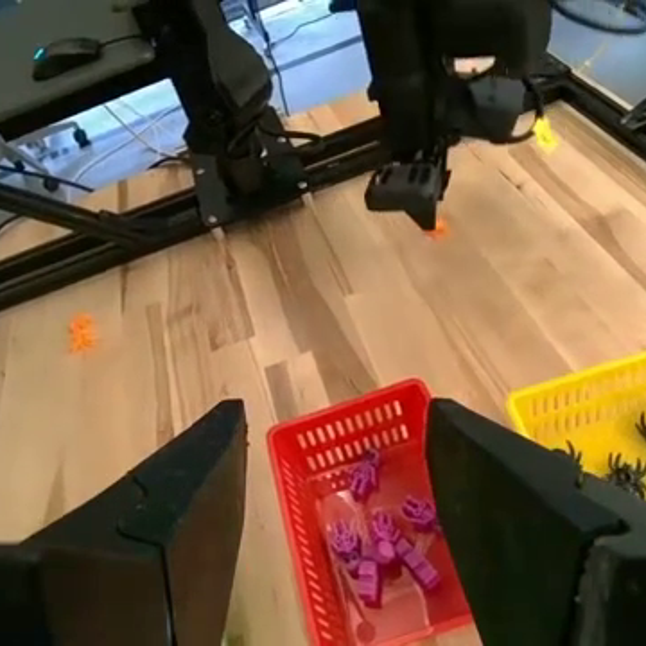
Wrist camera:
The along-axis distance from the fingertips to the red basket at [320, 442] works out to 26.0 cm.
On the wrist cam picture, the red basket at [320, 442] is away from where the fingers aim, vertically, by 16.9 cm down.
